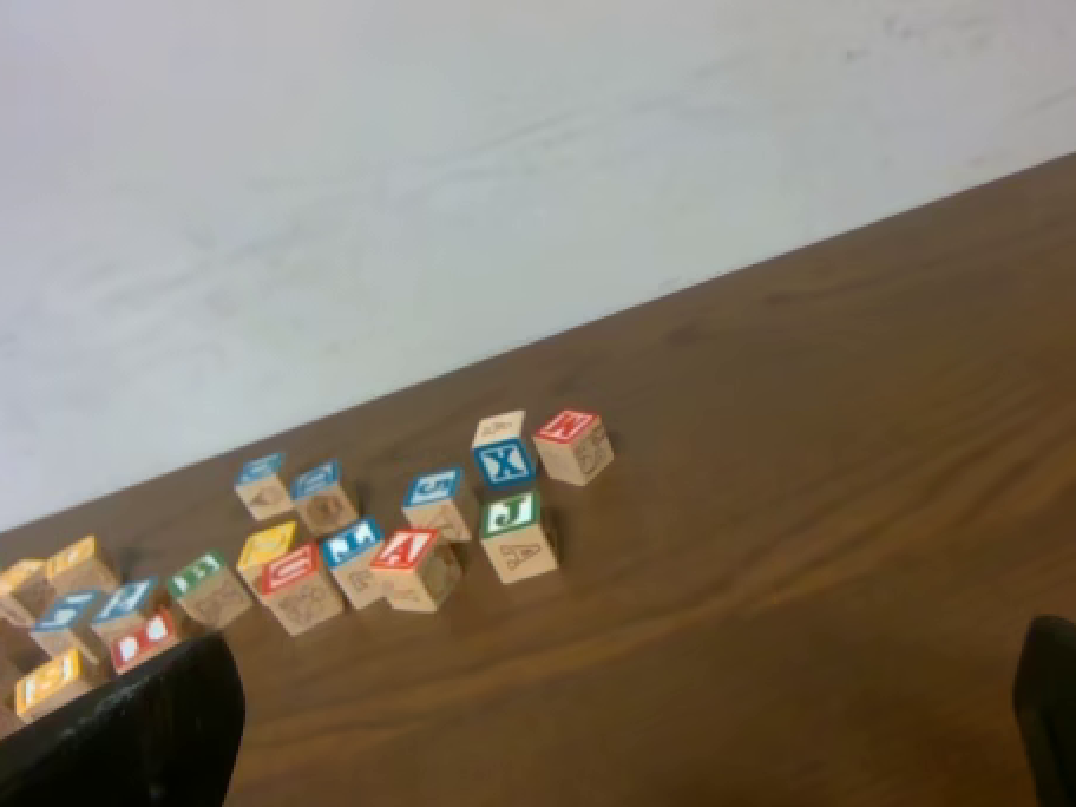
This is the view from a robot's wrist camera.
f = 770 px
- Width of the cube near (x=569, y=440) please. [centimetres] Reply in plain English.
- Looks like 4.1 cm.
- How wide is the block near (x=418, y=569), for grasping purposes in centimetres? Reply in plain English.
- Approximately 3.8 cm.
